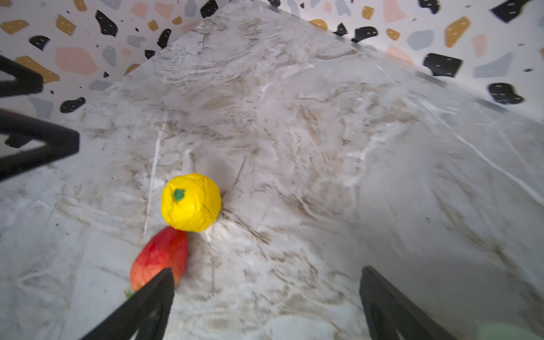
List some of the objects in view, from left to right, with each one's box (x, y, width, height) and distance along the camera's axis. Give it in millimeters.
- red fruit: [130, 226, 58, 66], 213 mm
- yellow pumpkin: [161, 173, 60, 59], 209 mm
- green object: [173, 189, 12, 13], 212 mm

